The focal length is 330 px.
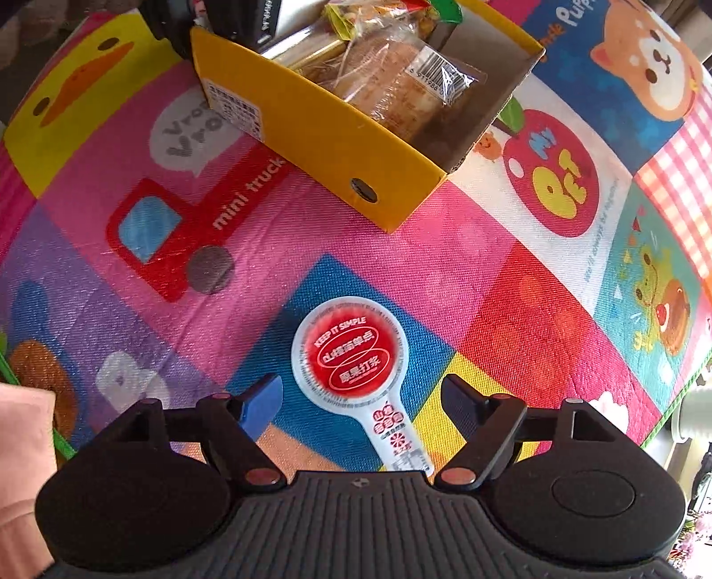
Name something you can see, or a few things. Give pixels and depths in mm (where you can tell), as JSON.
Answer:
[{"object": "pink cloth", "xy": [22, 468]}, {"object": "box", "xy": [338, 152], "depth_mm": 154}, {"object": "round red-and-white lollipop-shaped packet", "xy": [352, 356]}, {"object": "play mat", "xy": [512, 312], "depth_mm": 207}]

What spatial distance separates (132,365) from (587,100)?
0.456m

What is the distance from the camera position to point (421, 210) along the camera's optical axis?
203 mm

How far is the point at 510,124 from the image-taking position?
0.236 metres

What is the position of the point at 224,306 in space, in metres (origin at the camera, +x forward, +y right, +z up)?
(0.168, -0.073, -0.002)

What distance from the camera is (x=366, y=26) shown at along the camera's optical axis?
160mm

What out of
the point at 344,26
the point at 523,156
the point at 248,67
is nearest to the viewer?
the point at 248,67

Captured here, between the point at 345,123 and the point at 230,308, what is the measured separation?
109mm

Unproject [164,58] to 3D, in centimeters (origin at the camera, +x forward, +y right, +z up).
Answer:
(17.5, -15.5, 19.2)

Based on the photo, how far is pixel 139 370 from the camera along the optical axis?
15.2cm

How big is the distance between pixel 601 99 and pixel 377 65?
0.267 m

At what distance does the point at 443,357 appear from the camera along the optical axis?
192 mm

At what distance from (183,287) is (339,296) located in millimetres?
88

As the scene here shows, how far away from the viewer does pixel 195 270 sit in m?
0.167

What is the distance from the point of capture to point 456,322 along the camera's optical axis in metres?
0.197

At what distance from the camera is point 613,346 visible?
0.230 metres

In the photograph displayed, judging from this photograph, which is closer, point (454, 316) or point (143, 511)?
point (143, 511)

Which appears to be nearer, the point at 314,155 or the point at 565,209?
the point at 314,155
